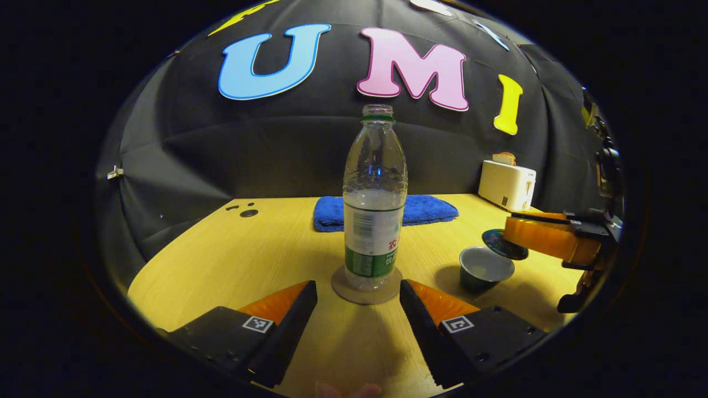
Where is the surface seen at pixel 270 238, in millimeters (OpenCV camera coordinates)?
(-179, 83, 328)

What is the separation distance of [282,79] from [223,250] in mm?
471

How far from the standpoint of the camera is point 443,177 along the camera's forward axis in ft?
1.836

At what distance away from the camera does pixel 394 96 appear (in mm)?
392

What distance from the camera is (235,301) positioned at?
0.161 metres

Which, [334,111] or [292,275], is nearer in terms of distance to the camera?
[292,275]

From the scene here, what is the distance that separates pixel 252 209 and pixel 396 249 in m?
0.439

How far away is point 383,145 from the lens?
0.475 ft

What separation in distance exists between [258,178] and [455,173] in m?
0.652

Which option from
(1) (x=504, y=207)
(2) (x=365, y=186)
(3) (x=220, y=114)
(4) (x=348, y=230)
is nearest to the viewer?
(2) (x=365, y=186)

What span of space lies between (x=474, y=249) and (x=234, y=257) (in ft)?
1.296

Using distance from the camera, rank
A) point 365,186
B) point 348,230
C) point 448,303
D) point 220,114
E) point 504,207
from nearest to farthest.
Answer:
point 448,303, point 365,186, point 348,230, point 220,114, point 504,207

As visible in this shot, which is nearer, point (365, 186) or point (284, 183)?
point (365, 186)

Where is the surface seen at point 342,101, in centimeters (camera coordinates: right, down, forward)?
(-3.9, -29.0, 38.8)

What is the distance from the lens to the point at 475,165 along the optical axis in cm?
55.2

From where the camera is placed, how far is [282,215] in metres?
0.431

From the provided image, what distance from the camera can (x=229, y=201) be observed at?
512mm

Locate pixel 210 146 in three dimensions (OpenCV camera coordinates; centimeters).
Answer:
(-45.6, -19.5, 38.3)

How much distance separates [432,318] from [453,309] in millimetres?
17

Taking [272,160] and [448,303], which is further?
[272,160]

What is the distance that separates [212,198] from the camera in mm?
477

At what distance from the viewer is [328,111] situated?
398 mm

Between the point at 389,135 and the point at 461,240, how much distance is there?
305 mm
